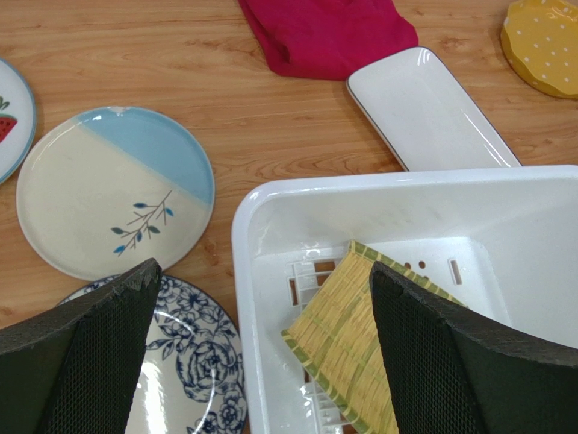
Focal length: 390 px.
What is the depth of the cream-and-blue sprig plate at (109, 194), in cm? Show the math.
True size ≈ 21.0 cm
Edges: (16, 206), (213, 176)
Apparent size = sqrt((213 - 16)^2 + (206 - 176)^2) = 199 px
Depth = focal length * true size / apparent size = 390 * 21.0 / 199 = 41.2 cm
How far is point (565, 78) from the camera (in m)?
0.606
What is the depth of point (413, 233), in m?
0.441
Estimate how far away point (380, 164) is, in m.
0.511
